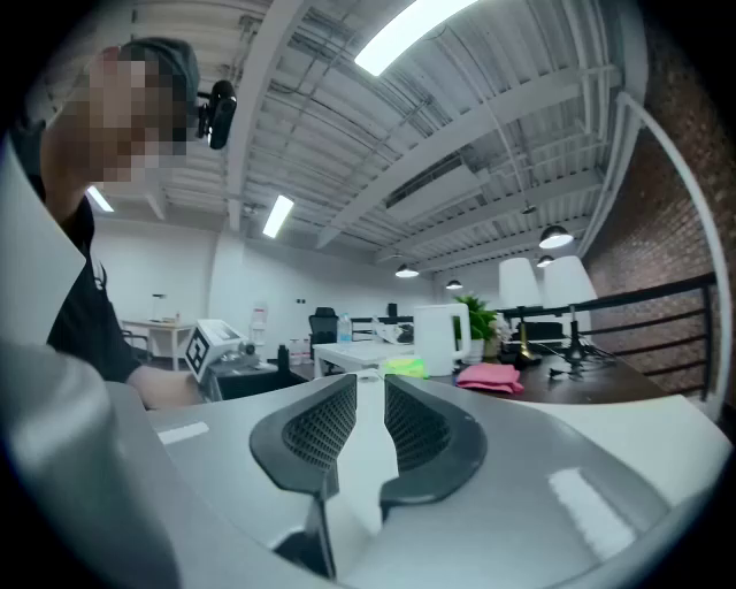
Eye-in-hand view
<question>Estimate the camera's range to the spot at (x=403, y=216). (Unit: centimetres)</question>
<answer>290.9 centimetres</answer>
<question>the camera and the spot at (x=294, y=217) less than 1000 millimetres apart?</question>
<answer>nope</answer>
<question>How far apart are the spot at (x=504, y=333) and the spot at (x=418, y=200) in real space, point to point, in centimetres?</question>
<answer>242.3 centimetres</answer>
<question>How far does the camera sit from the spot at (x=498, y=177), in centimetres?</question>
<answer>208.7 centimetres</answer>
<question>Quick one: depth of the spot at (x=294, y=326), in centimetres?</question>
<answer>349.8 centimetres</answer>
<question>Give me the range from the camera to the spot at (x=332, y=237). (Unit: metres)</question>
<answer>3.479 metres</answer>
